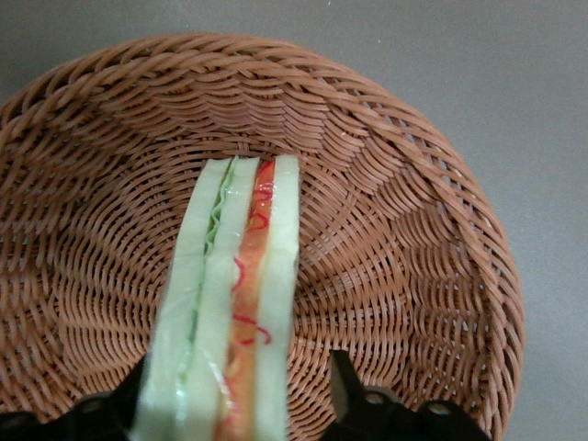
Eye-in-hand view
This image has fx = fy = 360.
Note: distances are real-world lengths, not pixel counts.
distance pixel (276,382) and pixel (194,278)
Roughly is fine.

Around 5 cm, point to point.

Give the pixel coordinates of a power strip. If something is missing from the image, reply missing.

missing

How far from the camera would you say the basket at (395,230) is? Roughly is fine. If something is missing from the image, reply missing.

Estimated at 19 cm.

